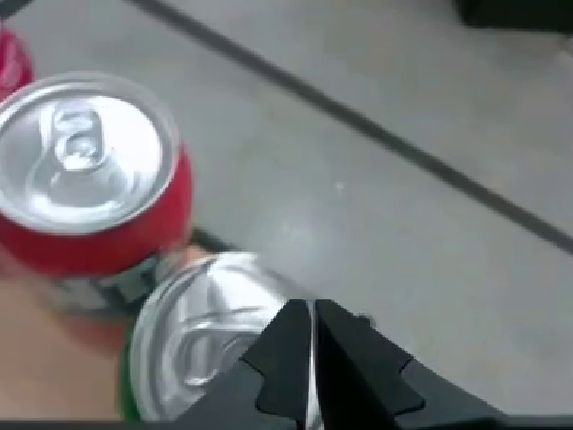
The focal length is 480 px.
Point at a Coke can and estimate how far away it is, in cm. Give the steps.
Pixel: (80, 161)
Edge pixels: (18, 262), (177, 131)
Span in the image = sqrt((177 - 18)**2 + (262 - 131)**2) = 206 px
Real span ~ 5.8 cm
Distance = focal length * real span / span in the image = 480 * 5.8 / 206 = 13.5 cm
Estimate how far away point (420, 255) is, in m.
1.452
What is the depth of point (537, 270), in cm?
151.9
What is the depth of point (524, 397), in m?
1.324
